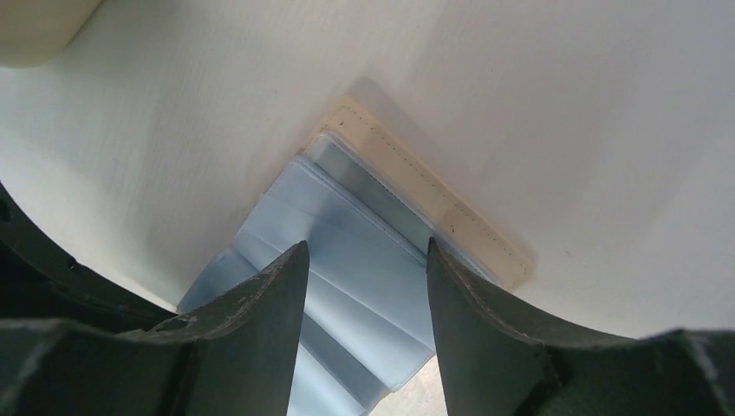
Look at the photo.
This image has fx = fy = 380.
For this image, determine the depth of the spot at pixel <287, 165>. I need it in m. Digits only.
0.157
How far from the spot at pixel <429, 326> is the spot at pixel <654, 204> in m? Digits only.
0.097
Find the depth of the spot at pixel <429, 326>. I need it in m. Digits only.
0.158
